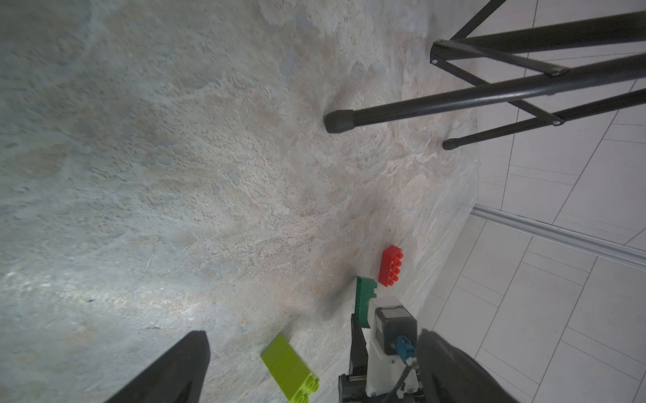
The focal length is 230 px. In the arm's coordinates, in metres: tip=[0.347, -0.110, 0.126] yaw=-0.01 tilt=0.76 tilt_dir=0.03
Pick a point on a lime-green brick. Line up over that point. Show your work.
Lime-green brick: pixel (290, 371)
Where the gripper would land: (213, 237)
Offset right in the image ≈ 0.038 m
Offset up in the image ≈ -0.151 m
Image right, in the arm's axes = (cos(yaw), sin(yaw)) = (cos(-0.01), sin(-0.01)) = (1.000, -0.010)
Image up, in the arm's axes = (-sin(yaw), cos(yaw)) = (0.010, 1.000)
Move = offset right · image right + offset up · image up = 0.038 · (1.000, -0.010) + (-0.151) · (0.010, 1.000) = (0.036, -0.151) m
Target = tip + move = (0.347, -0.110) + (0.036, -0.151) = (0.383, -0.261) m
Distance to move = √(0.036² + (-0.151)²) = 0.155 m
Lined up before moving (within 0.02 m)? 0.155 ≥ 0.02, so no
